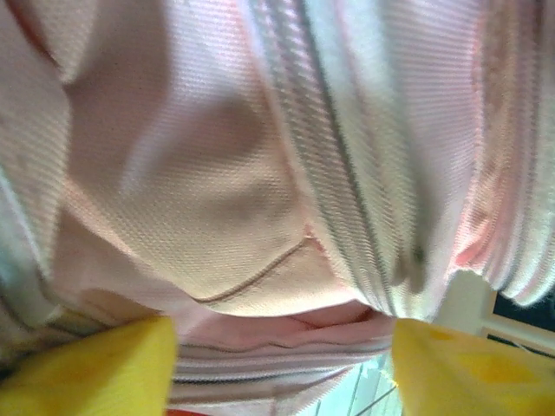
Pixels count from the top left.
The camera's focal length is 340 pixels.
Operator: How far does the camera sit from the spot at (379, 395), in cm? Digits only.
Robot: 47.1
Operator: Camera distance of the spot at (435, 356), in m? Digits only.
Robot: 0.070
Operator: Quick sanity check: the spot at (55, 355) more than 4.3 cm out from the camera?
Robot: yes
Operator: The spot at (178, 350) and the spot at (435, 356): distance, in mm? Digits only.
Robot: 70
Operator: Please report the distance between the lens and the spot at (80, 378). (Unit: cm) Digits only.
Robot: 6.2
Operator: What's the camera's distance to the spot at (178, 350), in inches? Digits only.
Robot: 4.0
